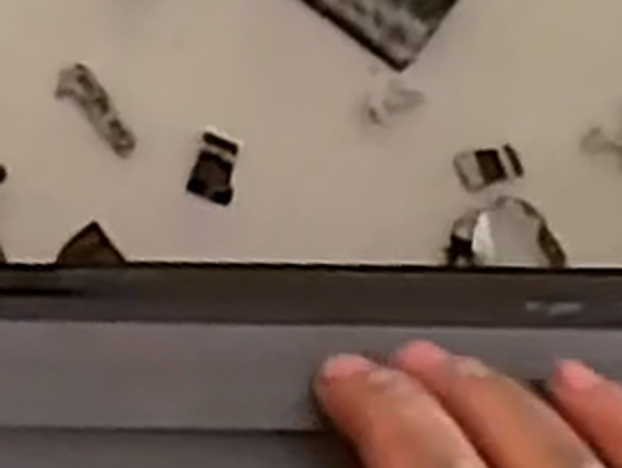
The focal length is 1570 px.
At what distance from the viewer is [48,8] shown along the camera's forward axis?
16.96 inches

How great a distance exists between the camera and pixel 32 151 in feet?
1.384

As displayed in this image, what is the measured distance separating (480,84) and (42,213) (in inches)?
5.00

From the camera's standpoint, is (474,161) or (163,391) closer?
(163,391)

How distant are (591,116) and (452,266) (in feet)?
0.199

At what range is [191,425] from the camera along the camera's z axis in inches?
13.46

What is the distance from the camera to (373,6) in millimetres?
435

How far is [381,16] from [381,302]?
8.1 cm

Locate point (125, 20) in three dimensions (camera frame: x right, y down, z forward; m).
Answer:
(-0.051, -0.059, 0.434)

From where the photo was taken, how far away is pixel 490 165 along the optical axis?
1.436ft

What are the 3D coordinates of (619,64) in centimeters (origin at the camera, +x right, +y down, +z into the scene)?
(8.6, -4.7, 45.4)

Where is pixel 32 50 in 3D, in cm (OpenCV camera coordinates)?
(-7.6, -5.0, 42.8)

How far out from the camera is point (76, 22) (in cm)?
43.2

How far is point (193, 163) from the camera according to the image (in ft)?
1.399

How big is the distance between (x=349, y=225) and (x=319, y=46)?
0.166 ft

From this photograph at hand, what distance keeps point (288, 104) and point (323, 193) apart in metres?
0.027

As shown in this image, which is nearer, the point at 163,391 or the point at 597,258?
the point at 163,391

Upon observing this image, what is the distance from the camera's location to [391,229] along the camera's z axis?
1.418 ft

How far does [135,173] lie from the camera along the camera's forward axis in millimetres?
425

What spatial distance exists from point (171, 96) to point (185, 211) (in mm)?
32

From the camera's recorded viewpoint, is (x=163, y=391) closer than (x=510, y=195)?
Yes
